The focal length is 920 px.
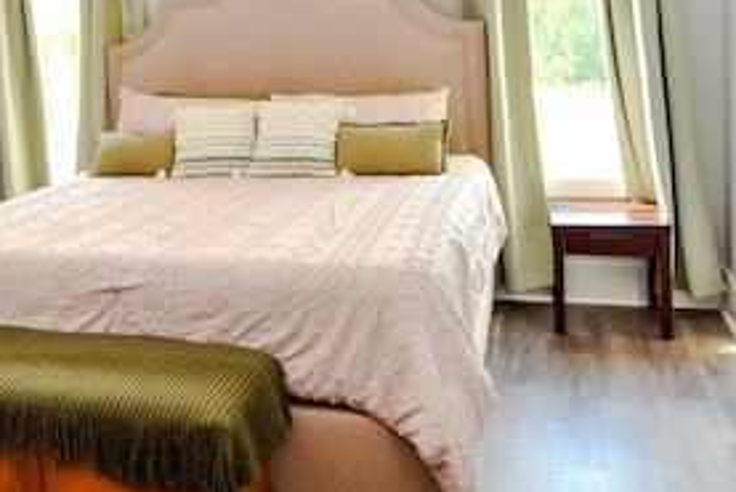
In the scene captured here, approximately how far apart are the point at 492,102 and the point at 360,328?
2.05 metres

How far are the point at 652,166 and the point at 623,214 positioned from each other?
11.6 inches

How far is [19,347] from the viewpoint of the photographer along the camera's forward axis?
230 centimetres

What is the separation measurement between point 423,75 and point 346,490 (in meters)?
2.23

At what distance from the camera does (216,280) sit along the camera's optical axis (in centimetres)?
239

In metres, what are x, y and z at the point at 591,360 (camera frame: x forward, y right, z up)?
(3.66, 0.79, -0.40)

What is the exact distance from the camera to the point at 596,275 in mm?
4235

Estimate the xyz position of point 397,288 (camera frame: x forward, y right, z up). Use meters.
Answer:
(2.28, 0.06, -0.10)

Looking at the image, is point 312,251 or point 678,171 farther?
point 678,171

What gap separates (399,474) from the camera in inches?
91.0

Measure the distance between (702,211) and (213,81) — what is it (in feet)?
7.07

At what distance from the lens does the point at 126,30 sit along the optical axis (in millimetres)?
4419

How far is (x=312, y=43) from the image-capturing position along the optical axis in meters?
4.19

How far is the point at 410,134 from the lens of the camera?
3704 millimetres

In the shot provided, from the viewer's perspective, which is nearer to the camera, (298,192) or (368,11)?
(298,192)

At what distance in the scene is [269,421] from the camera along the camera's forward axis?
218cm

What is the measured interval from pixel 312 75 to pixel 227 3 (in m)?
0.55

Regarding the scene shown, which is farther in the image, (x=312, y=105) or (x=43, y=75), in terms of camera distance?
(x=43, y=75)

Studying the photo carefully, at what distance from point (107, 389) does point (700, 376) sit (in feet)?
7.34

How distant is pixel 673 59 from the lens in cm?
392

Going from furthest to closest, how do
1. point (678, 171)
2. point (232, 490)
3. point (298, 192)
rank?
point (678, 171) → point (298, 192) → point (232, 490)

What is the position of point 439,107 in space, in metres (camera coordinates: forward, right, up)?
(3.95, 0.29, 0.59)

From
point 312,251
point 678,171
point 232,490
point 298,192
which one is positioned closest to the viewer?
point 232,490
